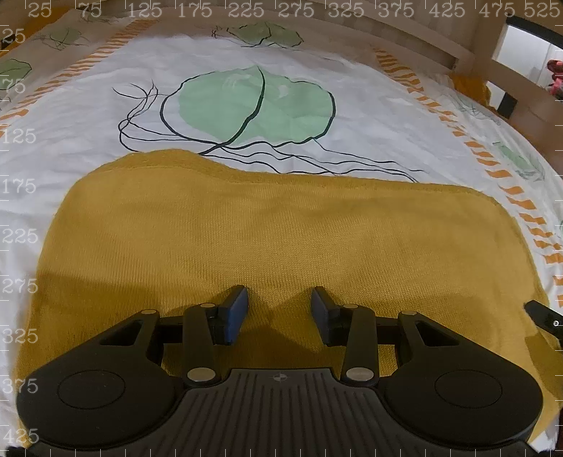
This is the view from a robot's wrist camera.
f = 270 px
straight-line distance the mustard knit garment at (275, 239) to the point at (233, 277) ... 36 mm
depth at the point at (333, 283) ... 144 mm
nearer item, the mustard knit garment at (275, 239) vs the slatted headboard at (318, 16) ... the mustard knit garment
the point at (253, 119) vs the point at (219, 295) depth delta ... 154 mm
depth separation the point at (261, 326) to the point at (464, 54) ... 667 mm
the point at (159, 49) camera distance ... 461 mm
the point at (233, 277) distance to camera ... 136 mm
